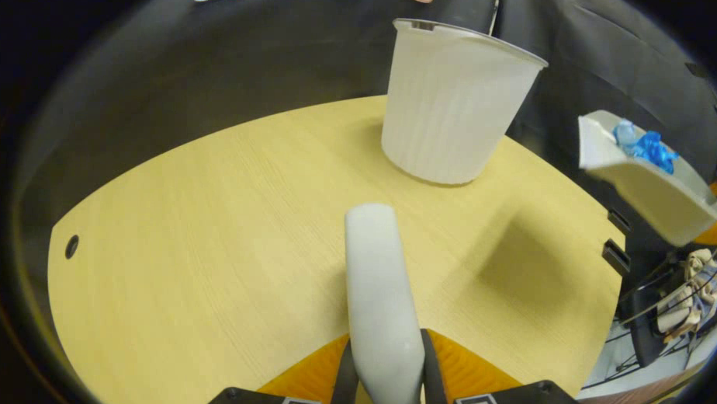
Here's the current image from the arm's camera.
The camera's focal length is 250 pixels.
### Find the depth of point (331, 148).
41.3 centimeters

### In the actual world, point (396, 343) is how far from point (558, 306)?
26.8 centimeters

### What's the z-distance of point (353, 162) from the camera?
38.7 centimeters

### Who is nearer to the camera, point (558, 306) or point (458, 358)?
Point (458, 358)

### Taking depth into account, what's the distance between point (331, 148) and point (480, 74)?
27.0 centimeters

